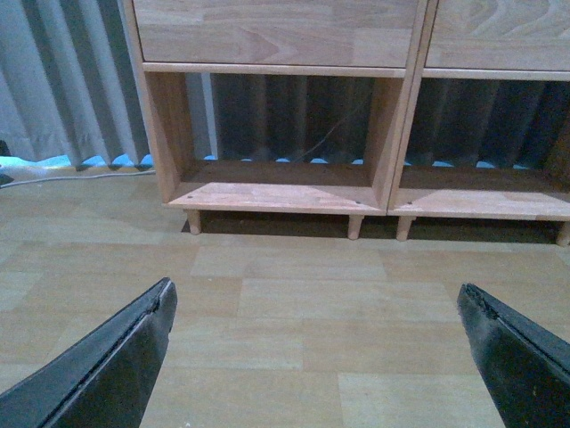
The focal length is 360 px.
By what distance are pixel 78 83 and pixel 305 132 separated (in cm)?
77.0

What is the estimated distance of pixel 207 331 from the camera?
2.424 ft

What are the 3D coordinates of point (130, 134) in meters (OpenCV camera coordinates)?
(-0.568, -0.312, 1.303)

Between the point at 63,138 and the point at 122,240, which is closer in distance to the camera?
the point at 122,240

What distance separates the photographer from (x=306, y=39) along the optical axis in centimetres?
72.8

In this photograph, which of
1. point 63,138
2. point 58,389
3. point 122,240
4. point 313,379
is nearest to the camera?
point 58,389

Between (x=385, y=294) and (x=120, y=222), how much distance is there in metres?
0.76

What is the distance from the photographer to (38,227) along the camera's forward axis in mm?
999

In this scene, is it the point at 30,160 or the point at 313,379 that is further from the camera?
the point at 30,160

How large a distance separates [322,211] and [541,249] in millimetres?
611

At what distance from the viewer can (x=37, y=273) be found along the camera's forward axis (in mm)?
854

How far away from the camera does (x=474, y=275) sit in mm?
886

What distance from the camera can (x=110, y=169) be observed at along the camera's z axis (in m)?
1.33

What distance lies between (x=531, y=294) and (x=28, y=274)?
3.930 feet

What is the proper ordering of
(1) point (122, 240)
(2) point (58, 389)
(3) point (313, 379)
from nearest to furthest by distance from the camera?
(2) point (58, 389)
(3) point (313, 379)
(1) point (122, 240)

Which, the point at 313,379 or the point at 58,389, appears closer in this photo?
the point at 58,389

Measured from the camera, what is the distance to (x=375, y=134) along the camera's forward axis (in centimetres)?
102.1

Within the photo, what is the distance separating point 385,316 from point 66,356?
2.559 ft

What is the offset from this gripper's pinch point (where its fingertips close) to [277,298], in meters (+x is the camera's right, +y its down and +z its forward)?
(-0.026, 0.161, 0.721)

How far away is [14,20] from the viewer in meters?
1.08

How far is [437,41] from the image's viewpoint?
727 mm

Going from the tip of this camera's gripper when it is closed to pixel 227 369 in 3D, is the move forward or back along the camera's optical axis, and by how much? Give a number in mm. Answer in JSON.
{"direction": "forward", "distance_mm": 565}

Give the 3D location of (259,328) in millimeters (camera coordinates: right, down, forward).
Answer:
(-53, 230, 747)

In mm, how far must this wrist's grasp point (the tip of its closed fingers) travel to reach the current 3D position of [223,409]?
594

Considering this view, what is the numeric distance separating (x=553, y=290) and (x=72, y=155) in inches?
61.94

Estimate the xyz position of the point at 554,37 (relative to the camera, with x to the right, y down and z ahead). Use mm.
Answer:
(534, -359, 700)

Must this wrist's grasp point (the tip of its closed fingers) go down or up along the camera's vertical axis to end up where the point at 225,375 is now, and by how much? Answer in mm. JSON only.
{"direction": "down", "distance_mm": 269}
